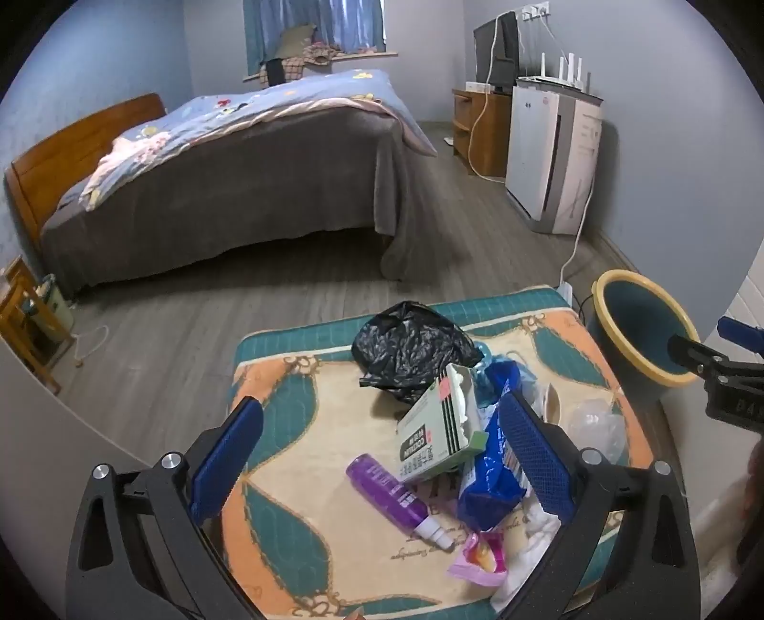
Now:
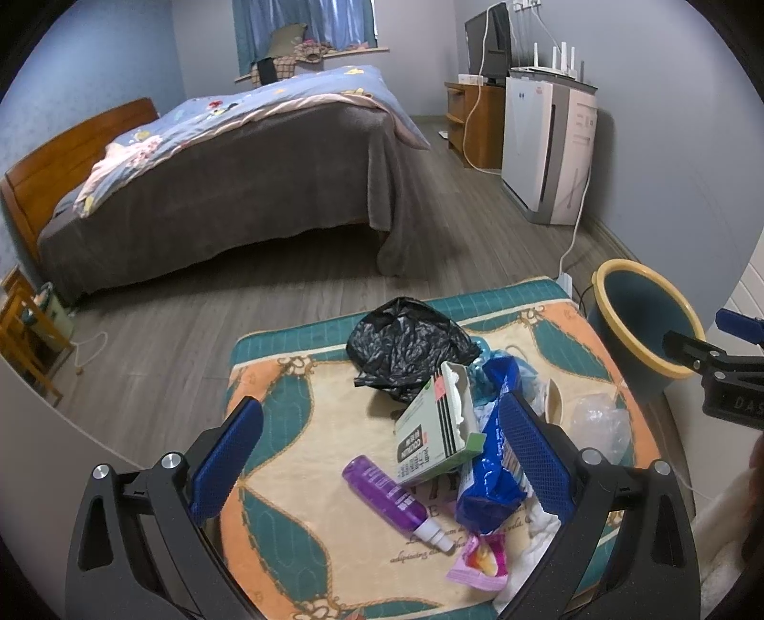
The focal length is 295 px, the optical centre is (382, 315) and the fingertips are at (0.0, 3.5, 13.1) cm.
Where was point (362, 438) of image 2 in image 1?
[365, 437]
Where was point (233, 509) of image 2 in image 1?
[235, 503]
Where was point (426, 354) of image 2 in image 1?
[430, 356]
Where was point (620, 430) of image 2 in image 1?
[615, 435]
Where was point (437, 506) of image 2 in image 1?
[437, 504]
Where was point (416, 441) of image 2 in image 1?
[420, 440]
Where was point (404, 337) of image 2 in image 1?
[409, 340]
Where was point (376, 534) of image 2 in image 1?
[376, 531]
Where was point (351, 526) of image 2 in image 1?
[352, 523]
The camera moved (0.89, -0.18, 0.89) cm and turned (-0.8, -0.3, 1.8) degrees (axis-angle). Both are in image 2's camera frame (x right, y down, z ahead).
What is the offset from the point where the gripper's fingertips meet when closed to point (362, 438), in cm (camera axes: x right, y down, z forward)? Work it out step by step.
In image 1: (365, 437)
Lens distortion: small
Corrected for the turn = (365, 437) rotated by (0.8, 0.3, -1.8) degrees = (370, 433)
Disparity in x = 370 - 362 = 8 px, too small to triangulate
Depth ≈ 29.9 cm
Right of the camera ≈ -2.2 cm
Down from the camera ≈ 13.4 cm
From the fingertips = (right, down, depth) - fingertips = (-2.2, 13.4, 29.9) - (0.0, 3.5, 13.1) = (-2.2, 9.9, 16.8) cm
Would closing now pinch that exact spot? no
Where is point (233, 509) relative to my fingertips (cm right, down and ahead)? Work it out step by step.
In image 1: (235, 503)
Lens distortion: too large to triangulate
Depth ≈ 23.6 cm
Right of the camera ≈ -16.1 cm
Down from the camera ≈ 20.9 cm
From the fingertips = (right, down, depth) - fingertips = (-16.1, 20.9, 23.6) - (0.0, 3.5, 13.1) = (-16.1, 17.4, 10.5) cm
Would closing now pinch that exact spot? no
